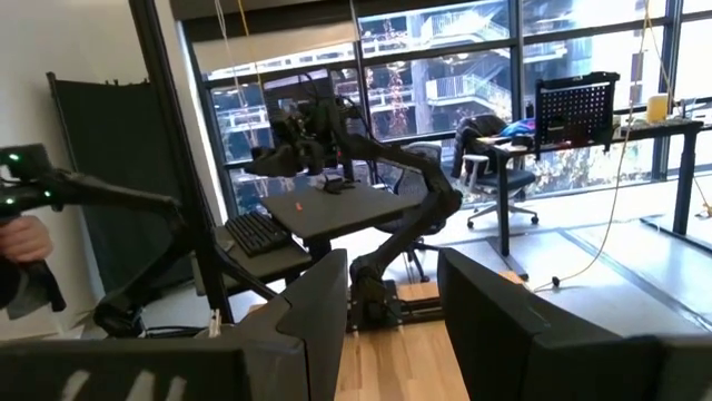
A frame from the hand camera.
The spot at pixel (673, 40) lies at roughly 3.74 meters from the camera.
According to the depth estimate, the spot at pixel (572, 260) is 2.85 meters from the camera.
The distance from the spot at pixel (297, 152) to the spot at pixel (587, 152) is 4.12 meters.
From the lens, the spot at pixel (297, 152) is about 0.67 meters away.
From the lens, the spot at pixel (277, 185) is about 3.93 meters away.
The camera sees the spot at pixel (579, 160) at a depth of 3.91 meters.
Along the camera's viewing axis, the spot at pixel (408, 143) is 3.96 meters out.
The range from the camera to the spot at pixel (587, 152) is 3.88 meters.
